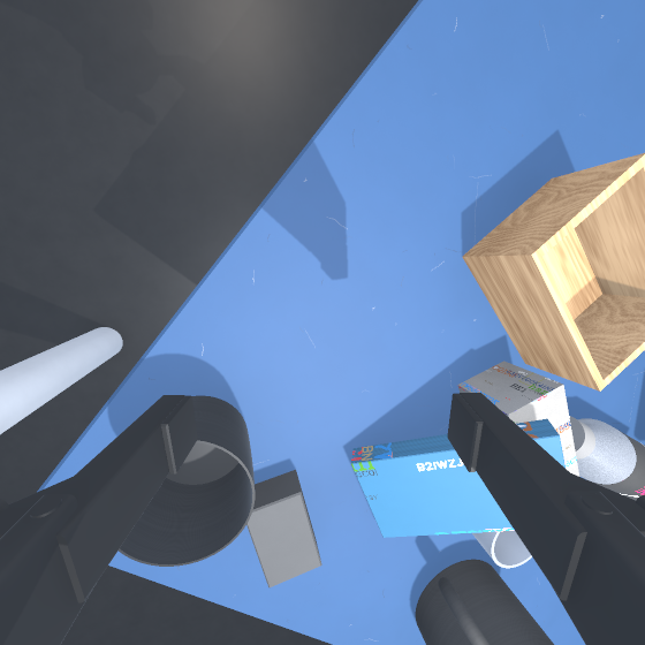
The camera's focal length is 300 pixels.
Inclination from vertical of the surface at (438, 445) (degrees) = 0
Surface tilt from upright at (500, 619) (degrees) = 0
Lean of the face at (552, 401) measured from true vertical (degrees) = 90
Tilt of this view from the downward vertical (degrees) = 18
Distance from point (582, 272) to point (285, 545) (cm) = 28.6
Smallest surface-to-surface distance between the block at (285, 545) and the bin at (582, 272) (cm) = 18.2
